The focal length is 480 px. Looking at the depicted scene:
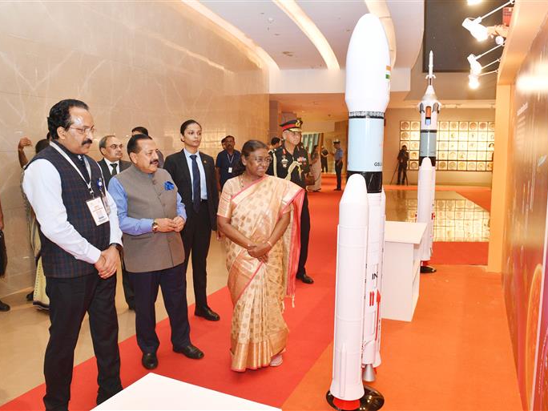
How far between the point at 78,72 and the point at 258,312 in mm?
4021

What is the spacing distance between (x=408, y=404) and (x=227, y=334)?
5.05 ft

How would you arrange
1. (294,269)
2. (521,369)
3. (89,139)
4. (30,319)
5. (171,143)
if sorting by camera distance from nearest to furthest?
(89,139), (521,369), (294,269), (30,319), (171,143)

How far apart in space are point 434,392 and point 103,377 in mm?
1996

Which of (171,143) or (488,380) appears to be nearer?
(488,380)

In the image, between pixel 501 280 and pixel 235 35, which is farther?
pixel 235 35

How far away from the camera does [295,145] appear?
5084mm

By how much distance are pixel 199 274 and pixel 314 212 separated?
7.30 metres

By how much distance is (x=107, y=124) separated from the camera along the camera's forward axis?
613 cm

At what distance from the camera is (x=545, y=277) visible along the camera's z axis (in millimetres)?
2091

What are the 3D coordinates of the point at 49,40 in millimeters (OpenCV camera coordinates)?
(-2463, -1809, 5193)

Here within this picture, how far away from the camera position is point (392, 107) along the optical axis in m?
19.8

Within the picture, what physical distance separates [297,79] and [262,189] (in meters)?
11.5

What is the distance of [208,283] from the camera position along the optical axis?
5.37m

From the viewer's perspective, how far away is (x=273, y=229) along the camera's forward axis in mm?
3135

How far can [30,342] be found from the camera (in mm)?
3633

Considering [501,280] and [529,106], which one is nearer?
[529,106]

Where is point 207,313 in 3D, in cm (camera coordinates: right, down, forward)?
(-58, 95, 417)

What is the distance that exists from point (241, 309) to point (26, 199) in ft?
9.56

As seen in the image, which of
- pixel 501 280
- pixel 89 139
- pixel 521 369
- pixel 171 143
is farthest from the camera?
pixel 171 143

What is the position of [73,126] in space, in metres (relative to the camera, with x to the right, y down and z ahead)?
(-1.00, -0.39, 2.36)

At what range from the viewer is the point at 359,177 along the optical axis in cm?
266

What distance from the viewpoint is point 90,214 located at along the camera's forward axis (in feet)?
8.02
